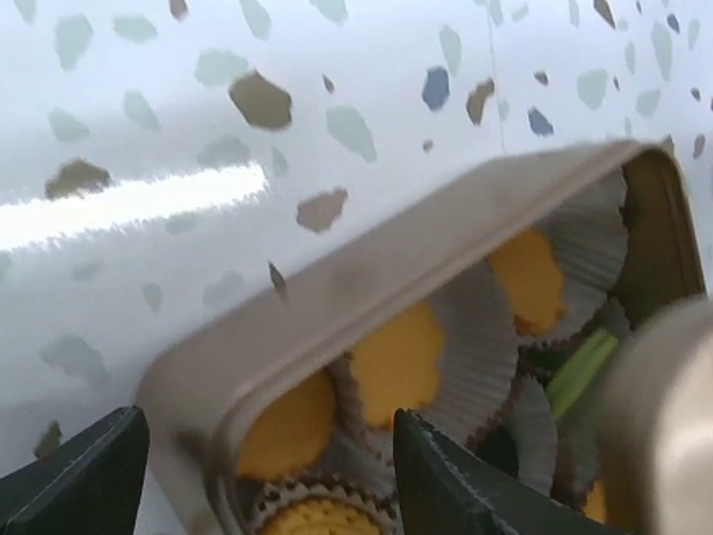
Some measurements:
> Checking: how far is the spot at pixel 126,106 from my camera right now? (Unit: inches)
6.6 inches
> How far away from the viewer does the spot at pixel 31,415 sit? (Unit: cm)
15.5 centimeters
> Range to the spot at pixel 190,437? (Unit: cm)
13.5 centimeters
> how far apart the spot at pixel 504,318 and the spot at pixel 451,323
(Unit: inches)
0.8 inches
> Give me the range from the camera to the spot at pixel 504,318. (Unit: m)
0.224 meters
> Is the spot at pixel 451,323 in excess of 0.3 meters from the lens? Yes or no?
No
